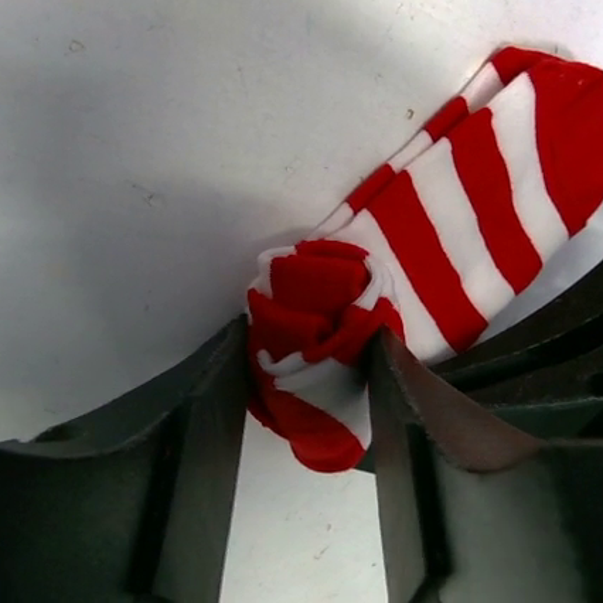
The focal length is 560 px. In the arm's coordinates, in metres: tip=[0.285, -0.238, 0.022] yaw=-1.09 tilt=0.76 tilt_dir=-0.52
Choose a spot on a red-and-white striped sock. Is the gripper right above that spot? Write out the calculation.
Red-and-white striped sock: at (450, 228)
Spot straight below the gripper: (308, 332)
Offset right in the image ≈ 0.059 m
Offset up in the image ≈ 0.012 m
Image right, in the arm's axes = (cos(yaw), sin(yaw)) = (cos(-1.09), sin(-1.09)) = (0.462, -0.887)
Image up, in the arm's axes = (-sin(yaw), cos(yaw)) = (0.887, 0.462)
Move = offset right × image right + offset up × image up = 0.059 × (0.462, -0.887) + 0.012 × (0.887, 0.462) = (0.038, -0.047) m
Goal = tip + move = (0.285, -0.238) + (0.038, -0.047) = (0.323, -0.285) m
Length of the move = √(0.038² + (-0.047)²) = 0.060 m
Lined up (within 0.02 m)? 0.060 ≥ 0.02, so no
